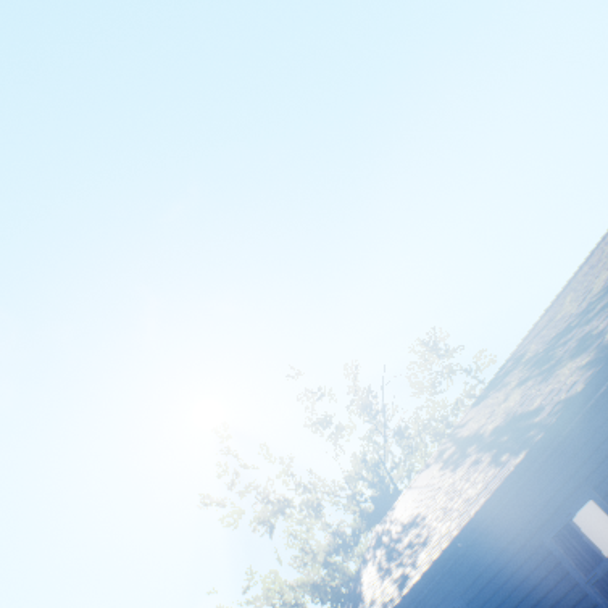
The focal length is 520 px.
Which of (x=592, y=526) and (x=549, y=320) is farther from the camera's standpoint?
(x=549, y=320)

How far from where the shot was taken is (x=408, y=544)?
10038mm

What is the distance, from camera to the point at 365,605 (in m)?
10.0

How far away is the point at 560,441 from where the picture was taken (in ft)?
22.2

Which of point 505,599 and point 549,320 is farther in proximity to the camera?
point 549,320

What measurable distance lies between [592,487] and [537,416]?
1453 millimetres

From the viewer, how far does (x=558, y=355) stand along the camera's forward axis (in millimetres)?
8869

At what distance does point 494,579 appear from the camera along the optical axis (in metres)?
7.08

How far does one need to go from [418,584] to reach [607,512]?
3187 mm

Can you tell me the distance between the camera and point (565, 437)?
22.2 ft

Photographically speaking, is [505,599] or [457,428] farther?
[457,428]

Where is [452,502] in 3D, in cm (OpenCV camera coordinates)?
(281, 374, 901)

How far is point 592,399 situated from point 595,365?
1.76 ft

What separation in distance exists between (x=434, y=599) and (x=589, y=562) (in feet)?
8.62

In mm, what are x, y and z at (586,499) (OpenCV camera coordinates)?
(3861, 2667, 6348)

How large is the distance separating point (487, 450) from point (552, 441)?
261 cm

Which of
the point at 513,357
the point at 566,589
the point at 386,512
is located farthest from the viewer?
the point at 386,512

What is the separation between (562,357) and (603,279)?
2.06 metres

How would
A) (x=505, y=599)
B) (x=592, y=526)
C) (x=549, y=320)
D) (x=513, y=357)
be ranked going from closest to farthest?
(x=505, y=599)
(x=592, y=526)
(x=549, y=320)
(x=513, y=357)

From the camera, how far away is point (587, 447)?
21.5 feet

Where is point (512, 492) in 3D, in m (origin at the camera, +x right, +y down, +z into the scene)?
(3.12, 2.83, 7.09)

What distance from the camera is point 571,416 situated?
6.50 m

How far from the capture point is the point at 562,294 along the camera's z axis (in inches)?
491
